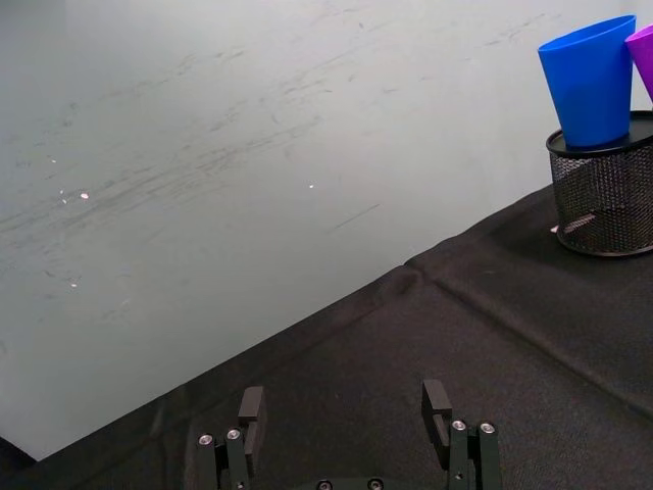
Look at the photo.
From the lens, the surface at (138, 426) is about 368 millimeters away.
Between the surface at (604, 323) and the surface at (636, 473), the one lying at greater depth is the surface at (604, 323).
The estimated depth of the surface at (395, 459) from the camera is 251 millimeters.
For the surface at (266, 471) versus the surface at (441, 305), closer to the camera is the surface at (266, 471).
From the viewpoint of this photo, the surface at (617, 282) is 309 millimeters away.
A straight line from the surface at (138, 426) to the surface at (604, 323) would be 398 millimeters long.
